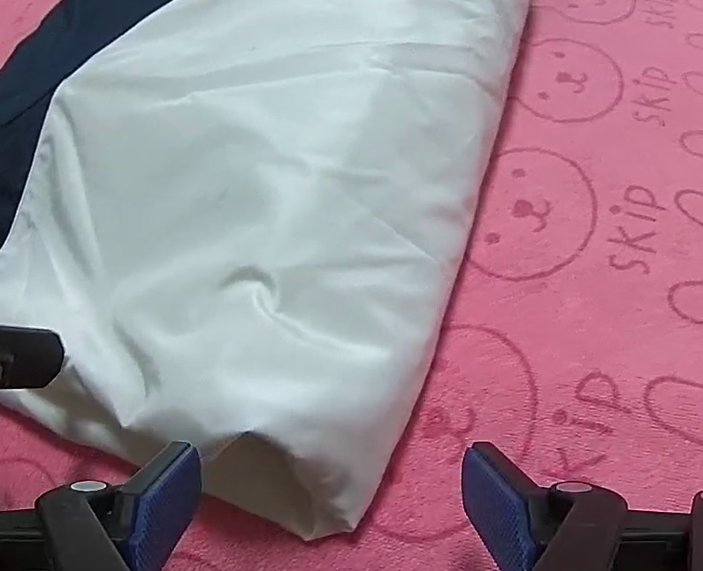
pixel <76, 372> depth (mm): 192
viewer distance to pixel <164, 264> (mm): 203
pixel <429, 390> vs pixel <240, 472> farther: pixel <429, 390>
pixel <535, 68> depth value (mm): 323
